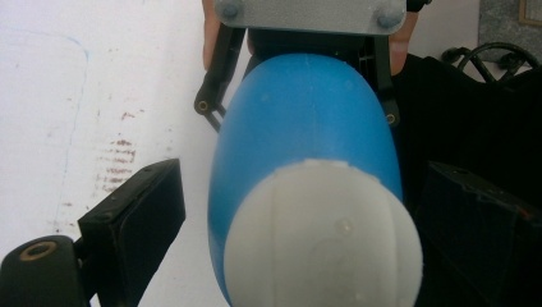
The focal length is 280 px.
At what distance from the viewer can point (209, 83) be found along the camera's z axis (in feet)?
0.44

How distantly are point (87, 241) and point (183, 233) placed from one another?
0.27 metres

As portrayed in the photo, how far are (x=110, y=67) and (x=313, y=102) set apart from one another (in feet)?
1.16

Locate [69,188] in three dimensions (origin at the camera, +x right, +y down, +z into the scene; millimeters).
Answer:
(-237, 41, 323)

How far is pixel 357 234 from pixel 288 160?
0.066ft

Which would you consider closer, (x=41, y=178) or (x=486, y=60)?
(x=41, y=178)

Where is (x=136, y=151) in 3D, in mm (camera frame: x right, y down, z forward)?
(-161, -3, 330)

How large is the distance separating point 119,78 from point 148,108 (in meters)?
0.05

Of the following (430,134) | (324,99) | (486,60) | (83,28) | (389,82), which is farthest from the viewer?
(486,60)

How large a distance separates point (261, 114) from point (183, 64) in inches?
12.18

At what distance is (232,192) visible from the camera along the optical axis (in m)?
0.08

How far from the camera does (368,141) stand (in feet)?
0.21

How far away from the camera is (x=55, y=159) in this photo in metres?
0.33

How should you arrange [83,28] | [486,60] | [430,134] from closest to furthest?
[83,28] → [430,134] → [486,60]

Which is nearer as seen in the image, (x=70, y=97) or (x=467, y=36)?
(x=70, y=97)

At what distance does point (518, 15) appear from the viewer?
1036 millimetres

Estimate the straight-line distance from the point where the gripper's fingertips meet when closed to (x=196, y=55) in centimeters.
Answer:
28.2

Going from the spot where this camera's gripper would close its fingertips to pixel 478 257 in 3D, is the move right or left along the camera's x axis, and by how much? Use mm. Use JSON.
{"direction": "right", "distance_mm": 52}

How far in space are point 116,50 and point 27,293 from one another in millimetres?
350

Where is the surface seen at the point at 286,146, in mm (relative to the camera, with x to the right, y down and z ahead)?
(3, -2, 61)

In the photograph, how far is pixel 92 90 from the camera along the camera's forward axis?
33.4cm

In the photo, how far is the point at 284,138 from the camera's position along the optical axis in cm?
6.2

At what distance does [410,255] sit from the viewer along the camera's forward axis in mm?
51

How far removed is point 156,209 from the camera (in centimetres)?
9.5

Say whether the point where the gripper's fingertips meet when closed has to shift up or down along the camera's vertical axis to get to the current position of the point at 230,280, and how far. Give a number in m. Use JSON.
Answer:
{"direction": "down", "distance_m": 0.017}

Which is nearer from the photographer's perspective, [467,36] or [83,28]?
[83,28]

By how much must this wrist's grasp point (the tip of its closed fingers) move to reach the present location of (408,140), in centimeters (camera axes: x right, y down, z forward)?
(20.5, -2.9, 32.0)
